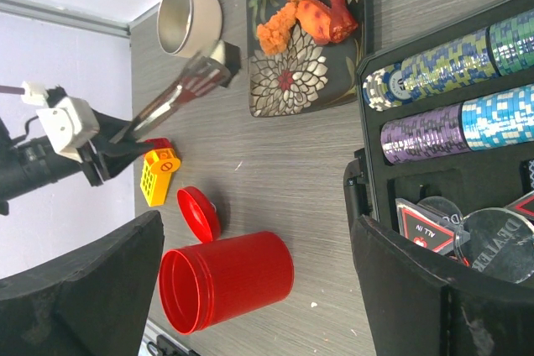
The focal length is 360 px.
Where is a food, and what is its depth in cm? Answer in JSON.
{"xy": [271, 31], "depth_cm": 46.8}
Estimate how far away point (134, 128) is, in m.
0.492
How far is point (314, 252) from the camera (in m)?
0.479
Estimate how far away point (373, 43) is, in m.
0.396
